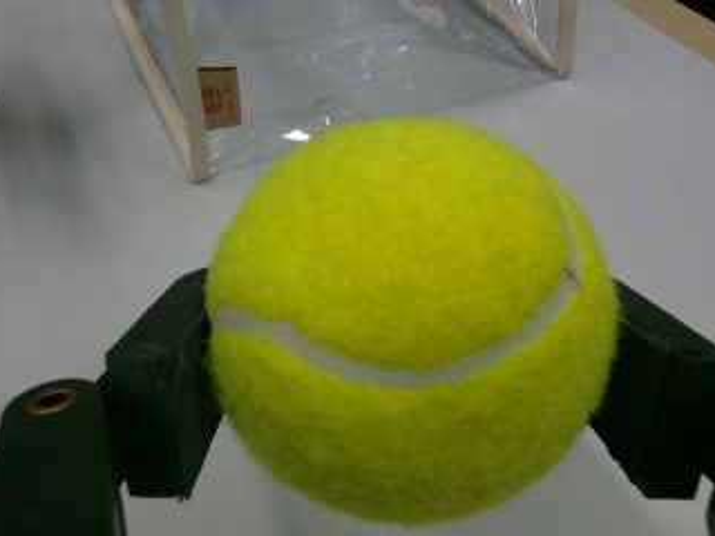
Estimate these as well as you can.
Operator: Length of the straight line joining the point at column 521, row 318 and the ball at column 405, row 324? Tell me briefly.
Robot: Just about 15 mm.
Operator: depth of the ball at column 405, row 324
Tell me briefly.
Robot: About 58 mm.
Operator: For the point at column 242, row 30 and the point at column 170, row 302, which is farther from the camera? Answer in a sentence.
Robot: My answer is the point at column 242, row 30.
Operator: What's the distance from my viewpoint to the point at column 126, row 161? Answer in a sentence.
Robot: I'd say 256 mm.
